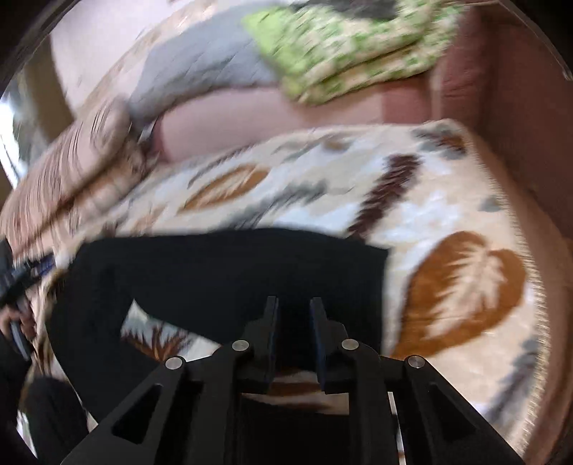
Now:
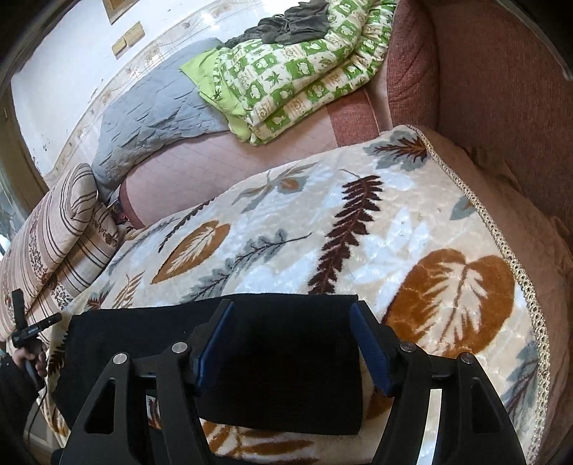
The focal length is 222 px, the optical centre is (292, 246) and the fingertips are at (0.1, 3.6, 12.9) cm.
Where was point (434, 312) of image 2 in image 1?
[456, 282]
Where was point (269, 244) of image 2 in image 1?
[308, 192]
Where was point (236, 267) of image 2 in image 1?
[273, 207]
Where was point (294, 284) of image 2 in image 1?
[333, 227]
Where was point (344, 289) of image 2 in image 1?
[379, 242]
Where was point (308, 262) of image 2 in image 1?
[348, 212]
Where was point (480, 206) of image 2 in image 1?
[508, 207]
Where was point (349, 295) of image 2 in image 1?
[383, 250]
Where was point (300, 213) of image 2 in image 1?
[341, 171]
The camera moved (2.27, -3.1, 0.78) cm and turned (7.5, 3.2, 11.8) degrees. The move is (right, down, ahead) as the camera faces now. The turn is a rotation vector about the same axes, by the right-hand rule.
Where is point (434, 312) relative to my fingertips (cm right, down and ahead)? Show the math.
In image 1: (456, 282)
Lens distortion: too large to triangulate
Depth: about 14.6 cm
Right of the camera: about 11.5 cm
Down from the camera: about 5.3 cm
From the fingertips = (right, down, depth) - fingertips = (11.5, 5.3, 14.6) - (0.1, 3.6, 12.9) = (11.4, 1.7, 1.7) cm
Is that point where the fingertips would close? no
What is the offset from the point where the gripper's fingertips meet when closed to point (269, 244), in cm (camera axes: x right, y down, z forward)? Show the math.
In image 1: (308, 192)
Lens distortion: too large to triangulate
Depth: about 26.5 cm
Right of the camera = (x - centre x) * depth / focal length = (269 - 292) * 26.5 / 222 = -2.7 cm
Down from the camera = (y - centre y) * depth / focal length = (244 - 246) * 26.5 / 222 = -0.2 cm
From the fingertips = (right, down, depth) - fingertips = (-2.7, -0.2, 26.5) - (0.1, 3.6, 12.9) = (-2.8, -3.8, 13.6) cm
Is that point where the fingertips would close? no
